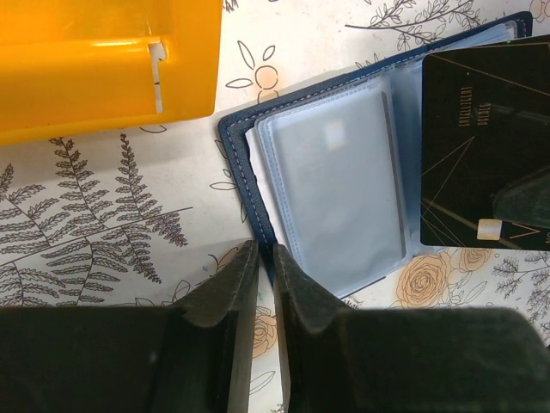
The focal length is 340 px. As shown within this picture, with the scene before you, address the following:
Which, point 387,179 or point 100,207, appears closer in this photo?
point 100,207

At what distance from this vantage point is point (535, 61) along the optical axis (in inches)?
4.32

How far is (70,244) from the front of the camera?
124 millimetres

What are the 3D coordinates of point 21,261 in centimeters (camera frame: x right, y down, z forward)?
(-8.9, 1.9, 12.0)

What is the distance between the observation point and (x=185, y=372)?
0.157 ft

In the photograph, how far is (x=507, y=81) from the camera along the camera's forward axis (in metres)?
0.115

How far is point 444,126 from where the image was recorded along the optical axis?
0.432 feet

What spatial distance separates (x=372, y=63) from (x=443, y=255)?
119mm

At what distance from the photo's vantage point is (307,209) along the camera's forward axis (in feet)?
0.484

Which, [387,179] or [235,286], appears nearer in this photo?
[235,286]

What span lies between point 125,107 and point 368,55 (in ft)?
0.349

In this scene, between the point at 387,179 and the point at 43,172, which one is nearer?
the point at 43,172

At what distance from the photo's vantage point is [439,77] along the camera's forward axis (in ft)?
0.402

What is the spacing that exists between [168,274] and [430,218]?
4.70 inches

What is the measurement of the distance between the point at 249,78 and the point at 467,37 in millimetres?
108

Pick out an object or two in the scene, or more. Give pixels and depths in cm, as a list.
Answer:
- credit card [481, 129]: 12.7 cm

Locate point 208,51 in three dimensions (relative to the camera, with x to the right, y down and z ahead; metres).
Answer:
(-0.014, -0.036, 0.077)

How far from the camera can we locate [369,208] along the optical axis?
6.21 inches
